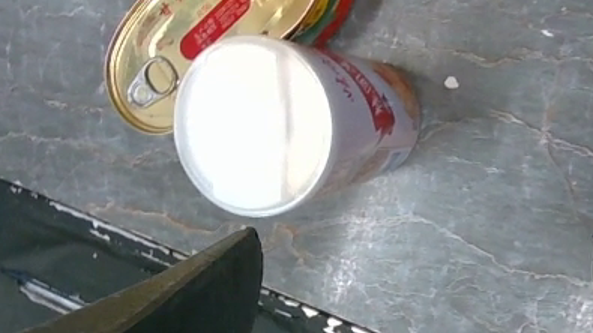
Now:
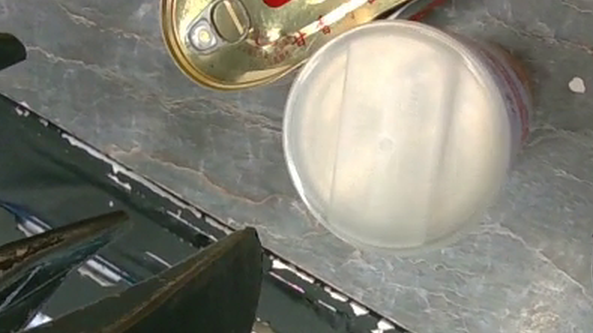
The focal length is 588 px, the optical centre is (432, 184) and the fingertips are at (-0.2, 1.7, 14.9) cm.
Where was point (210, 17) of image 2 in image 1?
[145, 76]
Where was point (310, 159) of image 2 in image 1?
[202, 169]
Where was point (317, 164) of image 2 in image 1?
[209, 172]
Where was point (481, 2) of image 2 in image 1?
[363, 30]
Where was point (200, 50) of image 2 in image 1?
[140, 104]
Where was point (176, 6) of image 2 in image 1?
[118, 73]
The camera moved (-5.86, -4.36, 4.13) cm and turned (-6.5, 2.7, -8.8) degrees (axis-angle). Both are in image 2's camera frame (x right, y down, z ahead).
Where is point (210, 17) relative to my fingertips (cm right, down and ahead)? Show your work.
Same point in image 1: (145, 76)
Lens distortion: small
Without the rotation = (145, 76) rotated by (6.5, -2.7, 8.8) degrees = (126, -46)
Parallax in x = 126 - 210 = -84 px
Pixels from centre = 126 - 432 = -306 px
Depth = (focal length · move right - pixels from centre · move ahead) / parallax = (588 · (-5.86) - (-306) · 4.13) / (-84) = (-3445.68 - (-1263.78)) / (-84) = -2181.9 / (-84) = 26.0 cm
Right of the camera = (x - centre x) · depth / focal length = (210 - 432) · 26.0 / 588 = -9.8 cm
Down from the camera = (y - centre y) · depth / focal length = (17 - 184) · 26.0 / 588 = -7.4 cm
Offset = (right, down, depth) - fingertips = (-9.8, -7.4, 26.0) - (-0.2, 1.7, 14.9) = (-9.6, -9.1, 11.1) cm
If I closed now, would that point be between the fingertips? no
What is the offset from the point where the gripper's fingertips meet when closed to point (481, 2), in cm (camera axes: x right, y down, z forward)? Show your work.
Same point in image 1: (363, 30)
Lens distortion: small
Without the rotation = (363, 30) rotated by (6.5, -2.7, 8.8) degrees = (362, -56)
Parallax in x = 362 - 481 = -119 px
Pixels from centre = 362 - 432 = -70 px
Depth = (focal length · move right - pixels from centre · move ahead) / parallax = (588 · (-5.86) - (-70) · 4.13) / (-119) = (-3445.68 - (-289.1)) / (-119) = -3156.58 / (-119) = 26.5 cm
Right of the camera = (x - centre x) · depth / focal length = (481 - 432) · 26.5 / 588 = 2.2 cm
Down from the camera = (y - centre y) · depth / focal length = (2 - 184) · 26.5 / 588 = -8.2 cm
Offset = (right, down, depth) - fingertips = (2.2, -8.2, 26.5) - (-0.2, 1.7, 14.9) = (2.4, -9.9, 11.6) cm
If I closed now, would that point be between the fingertips? no
